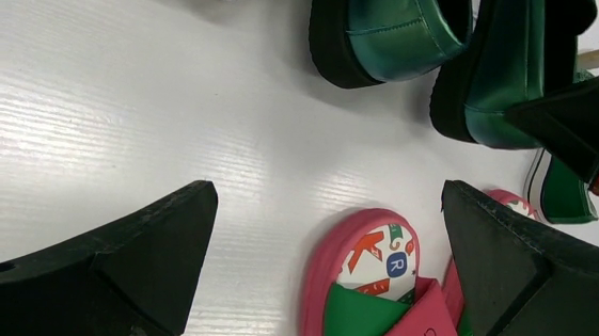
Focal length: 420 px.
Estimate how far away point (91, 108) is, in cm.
27.1
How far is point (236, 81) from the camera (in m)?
0.325
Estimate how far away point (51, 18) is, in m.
0.262
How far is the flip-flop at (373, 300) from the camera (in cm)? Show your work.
Actual size ≈ 11.5 cm
Opposite edges: (302, 300), (445, 300)
Apparent size = 445 − 302 = 143 px
Distance = focal length × actual size ÷ apparent size = 420 × 11.5 ÷ 143 = 33.8 cm
